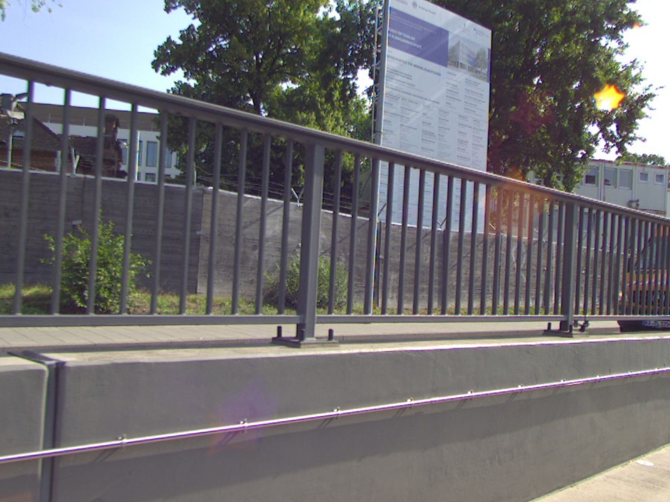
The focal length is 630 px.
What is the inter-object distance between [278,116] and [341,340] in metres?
7.47

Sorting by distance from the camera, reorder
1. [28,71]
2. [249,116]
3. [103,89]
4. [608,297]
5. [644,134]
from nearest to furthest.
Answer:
[28,71]
[103,89]
[249,116]
[608,297]
[644,134]

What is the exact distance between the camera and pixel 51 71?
7.31ft

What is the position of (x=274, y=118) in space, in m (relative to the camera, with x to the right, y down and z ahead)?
(-0.27, -0.57, 2.83)

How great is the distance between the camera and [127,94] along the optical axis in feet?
7.84

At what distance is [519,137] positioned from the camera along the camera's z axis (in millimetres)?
25995

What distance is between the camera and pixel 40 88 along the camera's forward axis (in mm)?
2217

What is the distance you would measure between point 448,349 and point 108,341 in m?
4.65

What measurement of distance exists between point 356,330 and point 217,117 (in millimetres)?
8230

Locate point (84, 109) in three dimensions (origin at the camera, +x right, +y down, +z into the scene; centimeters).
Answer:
(-91, -49, 228)

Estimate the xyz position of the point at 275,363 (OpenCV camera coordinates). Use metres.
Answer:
(-0.66, 1.19, 6.87)

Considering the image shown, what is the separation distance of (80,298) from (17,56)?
24.7ft

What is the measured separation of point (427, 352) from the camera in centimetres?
846

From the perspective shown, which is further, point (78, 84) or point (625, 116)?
point (625, 116)

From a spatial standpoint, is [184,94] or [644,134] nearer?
[184,94]

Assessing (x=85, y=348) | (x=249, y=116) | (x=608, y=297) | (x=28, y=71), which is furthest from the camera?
(x=85, y=348)

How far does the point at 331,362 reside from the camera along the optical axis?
6.98m

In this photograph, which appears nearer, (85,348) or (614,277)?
(614,277)

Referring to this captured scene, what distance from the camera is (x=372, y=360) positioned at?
24.1 ft

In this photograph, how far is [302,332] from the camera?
9792mm

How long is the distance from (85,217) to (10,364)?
594 centimetres

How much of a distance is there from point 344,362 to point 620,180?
37305 millimetres

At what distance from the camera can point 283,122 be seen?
289 cm
